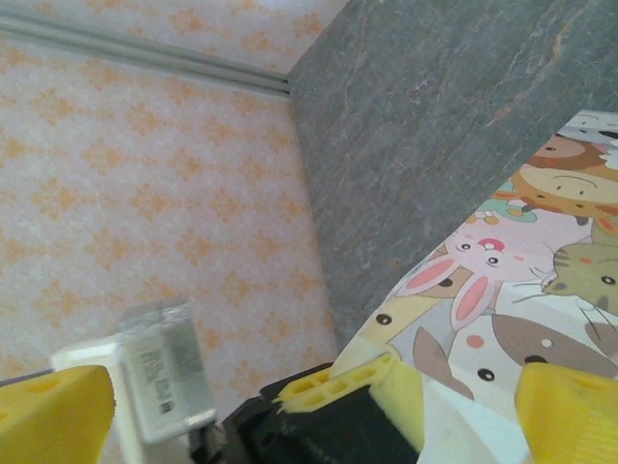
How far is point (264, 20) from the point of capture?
2.196 ft

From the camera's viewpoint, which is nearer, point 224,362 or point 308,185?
point 224,362

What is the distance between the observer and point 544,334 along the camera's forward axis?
14.8 centimetres

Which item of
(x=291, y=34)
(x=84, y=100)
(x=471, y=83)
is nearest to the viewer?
(x=471, y=83)

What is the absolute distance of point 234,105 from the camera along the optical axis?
0.764 meters

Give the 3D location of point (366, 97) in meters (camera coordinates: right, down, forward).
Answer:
(0.089, -0.208, 0.623)

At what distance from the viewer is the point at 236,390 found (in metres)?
0.608

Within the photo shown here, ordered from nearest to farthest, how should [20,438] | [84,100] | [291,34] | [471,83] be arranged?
[20,438] → [471,83] → [84,100] → [291,34]

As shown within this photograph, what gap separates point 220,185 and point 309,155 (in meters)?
0.174

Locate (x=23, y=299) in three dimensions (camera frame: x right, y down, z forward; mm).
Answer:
(-354, 83, 498)

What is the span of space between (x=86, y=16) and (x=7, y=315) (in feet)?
1.455

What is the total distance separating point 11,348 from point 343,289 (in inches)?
17.92

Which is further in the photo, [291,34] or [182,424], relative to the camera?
[291,34]

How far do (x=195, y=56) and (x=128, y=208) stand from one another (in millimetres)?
305

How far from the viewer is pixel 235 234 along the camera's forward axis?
27.01 inches

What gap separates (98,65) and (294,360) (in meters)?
0.572

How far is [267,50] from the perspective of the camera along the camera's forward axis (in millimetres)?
741

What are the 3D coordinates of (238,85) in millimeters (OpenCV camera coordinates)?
(-136, -281, 772)

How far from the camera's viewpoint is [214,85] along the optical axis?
75.1 centimetres

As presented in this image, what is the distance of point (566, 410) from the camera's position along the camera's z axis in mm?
76

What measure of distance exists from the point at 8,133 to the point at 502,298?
63.4 centimetres

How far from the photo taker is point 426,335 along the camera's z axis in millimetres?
159

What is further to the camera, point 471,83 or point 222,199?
point 222,199
